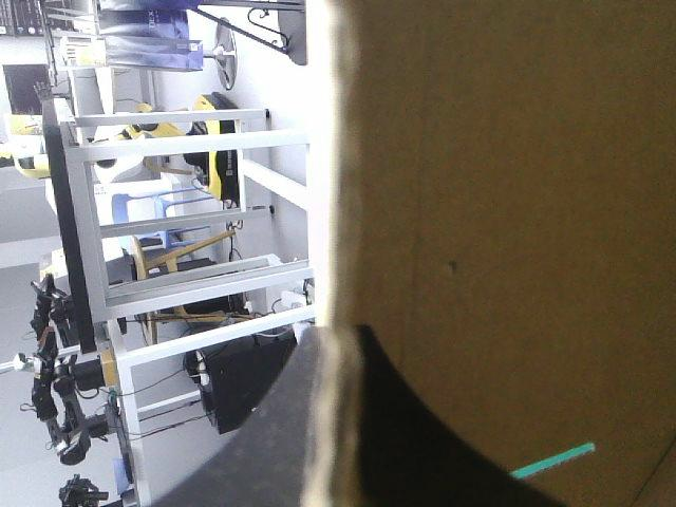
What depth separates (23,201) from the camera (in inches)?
179.35

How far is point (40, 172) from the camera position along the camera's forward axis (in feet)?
9.53

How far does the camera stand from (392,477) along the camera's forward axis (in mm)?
63

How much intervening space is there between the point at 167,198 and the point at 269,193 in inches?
47.66

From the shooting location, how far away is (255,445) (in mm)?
73

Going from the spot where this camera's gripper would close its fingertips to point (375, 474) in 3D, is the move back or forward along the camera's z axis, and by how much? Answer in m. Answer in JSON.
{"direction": "back", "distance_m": 0.055}

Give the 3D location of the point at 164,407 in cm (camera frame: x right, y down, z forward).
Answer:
(-80.3, 85.3, 249.5)

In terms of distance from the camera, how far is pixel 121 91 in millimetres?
4520

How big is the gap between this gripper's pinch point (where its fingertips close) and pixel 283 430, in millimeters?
45

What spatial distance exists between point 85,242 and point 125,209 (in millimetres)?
2104

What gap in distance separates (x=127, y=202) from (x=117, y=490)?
7.186 feet

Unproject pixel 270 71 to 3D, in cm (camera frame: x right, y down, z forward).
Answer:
(-32.5, -81.1, 271.3)

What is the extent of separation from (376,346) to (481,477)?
0.04 meters

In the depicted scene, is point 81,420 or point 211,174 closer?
point 81,420

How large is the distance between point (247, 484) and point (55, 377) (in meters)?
1.84

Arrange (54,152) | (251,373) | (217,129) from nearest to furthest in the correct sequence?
(54,152), (251,373), (217,129)

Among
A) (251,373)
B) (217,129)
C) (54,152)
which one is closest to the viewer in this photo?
(54,152)

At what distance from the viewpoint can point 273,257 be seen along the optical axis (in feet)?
8.91

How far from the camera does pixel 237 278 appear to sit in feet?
6.43

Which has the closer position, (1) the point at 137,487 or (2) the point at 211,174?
(1) the point at 137,487

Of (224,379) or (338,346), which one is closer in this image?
(338,346)

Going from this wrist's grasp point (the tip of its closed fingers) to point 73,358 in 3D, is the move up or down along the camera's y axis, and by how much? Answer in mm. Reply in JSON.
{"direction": "down", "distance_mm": 400}

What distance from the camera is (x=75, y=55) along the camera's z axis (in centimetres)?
254.7

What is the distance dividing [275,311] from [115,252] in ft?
5.30

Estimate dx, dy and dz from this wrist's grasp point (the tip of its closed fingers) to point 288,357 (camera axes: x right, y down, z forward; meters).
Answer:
(-0.190, 0.516, 2.080)

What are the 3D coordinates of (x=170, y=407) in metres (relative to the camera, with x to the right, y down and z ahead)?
(-0.777, 0.857, 2.507)

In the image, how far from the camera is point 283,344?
2190mm
